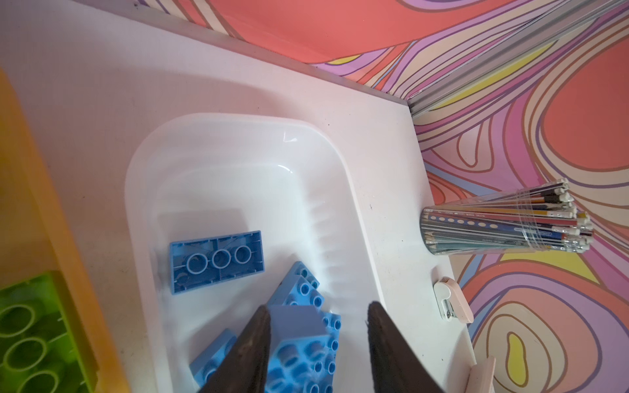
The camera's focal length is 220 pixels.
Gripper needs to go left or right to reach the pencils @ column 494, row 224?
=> Right
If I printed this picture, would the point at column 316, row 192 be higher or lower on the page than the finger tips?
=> Higher
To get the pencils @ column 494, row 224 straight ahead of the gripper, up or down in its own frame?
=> Down
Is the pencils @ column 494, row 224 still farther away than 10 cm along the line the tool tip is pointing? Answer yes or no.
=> Yes
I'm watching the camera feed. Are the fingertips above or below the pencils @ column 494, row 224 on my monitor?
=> Below
